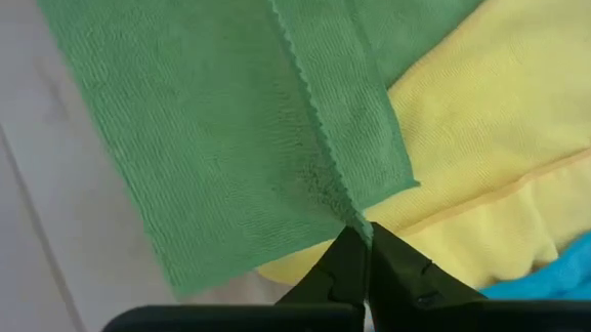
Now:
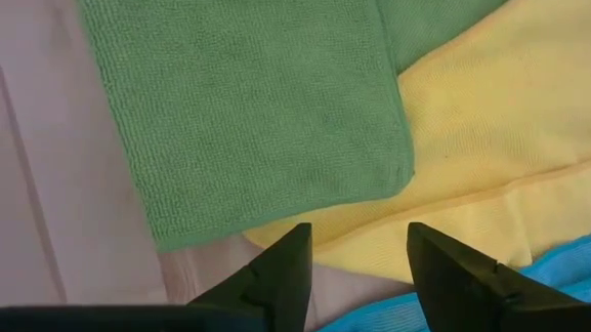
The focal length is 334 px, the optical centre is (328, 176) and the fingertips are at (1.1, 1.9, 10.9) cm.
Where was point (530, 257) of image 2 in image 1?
[555, 250]
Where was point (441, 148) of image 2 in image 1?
[444, 153]
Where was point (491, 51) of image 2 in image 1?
[481, 48]
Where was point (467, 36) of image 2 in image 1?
[453, 37]
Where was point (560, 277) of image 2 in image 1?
out of view
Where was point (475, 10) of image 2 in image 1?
[457, 12]
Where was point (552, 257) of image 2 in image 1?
[579, 247]
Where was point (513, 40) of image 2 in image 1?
[502, 33]
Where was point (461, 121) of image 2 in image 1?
[460, 123]
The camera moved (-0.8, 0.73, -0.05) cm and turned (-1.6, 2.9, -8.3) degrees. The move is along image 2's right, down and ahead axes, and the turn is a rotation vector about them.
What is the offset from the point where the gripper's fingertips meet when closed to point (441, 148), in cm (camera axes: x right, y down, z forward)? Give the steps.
Same point in image 1: (444, 153)
Lens distortion: small
Without the rotation = (444, 153) rotated by (1.6, -2.9, 8.3) degrees = (428, 160)
Disparity in x = 428 - 441 = -13 px
Pixels from centre = 428 - 328 = 100 px
Depth = (focal length * move right - pixels from centre * move ahead) / disparity = (334 * (-0.8) - 100 * (-0.05)) / (-13) = (-267.2 - (-5)) / (-13) = -262.2 / (-13) = 20.2 cm
Right of the camera = (x - centre x) * depth / focal length = (441 - 328) * 20.2 / 334 = 6.8 cm
Down from the camera = (y - centre y) * depth / focal length = (148 - 176) * 20.2 / 334 = -1.7 cm
Offset = (right, down, depth) - fingertips = (6.8, -1.7, 20.2) - (1.1, 1.9, 10.9) = (5.7, -3.6, 9.3) cm
Would closing now pinch that exact spot? no
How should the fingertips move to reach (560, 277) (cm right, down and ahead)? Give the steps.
Same point in image 1: out of view, so can't triangulate
Depth: about 24.6 cm
Right of the camera: about 17.3 cm
Down from the camera: about 7.5 cm
Offset = (right, down, depth) - fingertips = (17.3, 7.5, 24.6) - (1.1, 1.9, 10.9) = (16.2, 5.6, 13.7) cm
Would closing now pinch that exact spot? no
